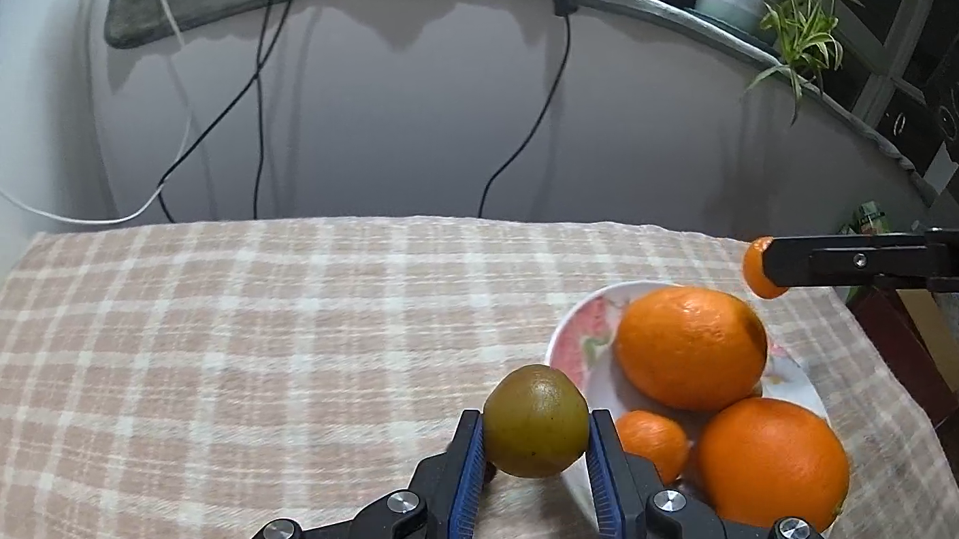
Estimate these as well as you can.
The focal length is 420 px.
Imagine someone sliding the checked cloth at (239, 373) over to the plate at (579, 333). Right or left, in the image?
Answer:
right
which direction does the mandarin need to be dragged to reach the green-brown fruit at (536, 422), right or left?
Answer:
left
Toward the plate at (579, 333): does the green-brown fruit at (536, 422) go closer to the camera or farther from the camera?
Answer:
farther
Would the robot find the green-brown fruit at (536, 422) too wide for its fingers, which open to 6.4 cm? Return a boolean.
Answer:
false
Thinking about the checked cloth at (239, 373), would the green-brown fruit at (536, 422) need to go farther away from the camera or closer to the camera to end up in the same spot?
Answer:
farther
If the robot picked up the green-brown fruit at (536, 422) and carried it over to the plate at (579, 333), would it move up or down in the image?
Answer:
up
